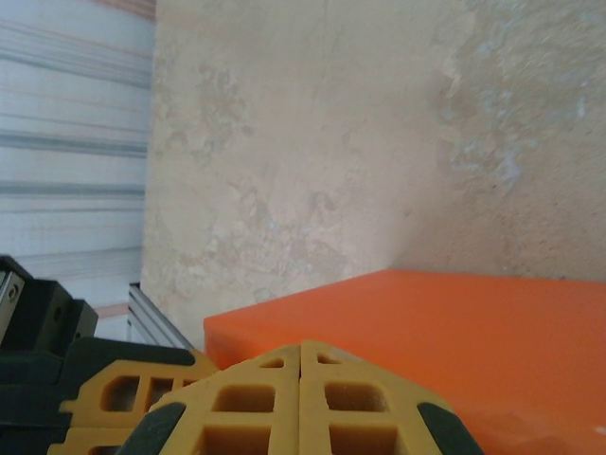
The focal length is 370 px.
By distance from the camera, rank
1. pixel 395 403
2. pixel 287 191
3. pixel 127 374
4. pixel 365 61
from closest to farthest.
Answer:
pixel 395 403 < pixel 127 374 < pixel 365 61 < pixel 287 191

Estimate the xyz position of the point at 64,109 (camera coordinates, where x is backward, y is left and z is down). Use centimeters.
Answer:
(-55.2, 35.3, -17.3)

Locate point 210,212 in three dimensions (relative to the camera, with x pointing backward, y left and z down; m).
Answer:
(-0.460, 0.111, -0.015)

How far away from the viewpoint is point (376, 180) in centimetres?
27.9

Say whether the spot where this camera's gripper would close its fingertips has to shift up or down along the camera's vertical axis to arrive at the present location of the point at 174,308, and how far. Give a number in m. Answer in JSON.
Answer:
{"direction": "down", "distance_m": 0.090}

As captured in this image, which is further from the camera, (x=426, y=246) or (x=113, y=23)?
(x=113, y=23)

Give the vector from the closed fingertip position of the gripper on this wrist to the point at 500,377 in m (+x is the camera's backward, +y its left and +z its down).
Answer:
(-0.009, -0.055, 0.008)

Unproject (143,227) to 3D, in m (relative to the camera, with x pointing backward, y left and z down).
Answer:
(-0.630, 0.267, 0.003)

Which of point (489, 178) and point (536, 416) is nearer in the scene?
point (536, 416)

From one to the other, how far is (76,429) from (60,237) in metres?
0.591

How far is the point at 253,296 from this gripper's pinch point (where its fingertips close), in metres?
0.316

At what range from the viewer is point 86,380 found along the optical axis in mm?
112

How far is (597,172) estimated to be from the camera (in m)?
0.182

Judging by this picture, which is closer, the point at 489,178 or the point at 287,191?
the point at 489,178

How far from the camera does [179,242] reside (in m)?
0.530

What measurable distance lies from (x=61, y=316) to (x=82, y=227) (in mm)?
538

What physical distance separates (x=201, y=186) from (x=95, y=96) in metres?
0.262

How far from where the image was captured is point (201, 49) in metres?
0.460

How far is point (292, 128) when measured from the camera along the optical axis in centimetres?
34.3

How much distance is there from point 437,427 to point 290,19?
1.173ft

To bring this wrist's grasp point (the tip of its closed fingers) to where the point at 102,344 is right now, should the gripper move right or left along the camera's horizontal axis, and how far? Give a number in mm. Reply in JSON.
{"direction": "left", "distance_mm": 64}

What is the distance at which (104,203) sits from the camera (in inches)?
24.61

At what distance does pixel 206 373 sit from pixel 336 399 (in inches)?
2.88

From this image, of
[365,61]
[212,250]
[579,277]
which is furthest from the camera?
[212,250]

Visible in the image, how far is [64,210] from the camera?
59.0 cm

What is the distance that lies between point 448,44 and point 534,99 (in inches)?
2.58

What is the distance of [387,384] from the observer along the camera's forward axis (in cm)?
7.0
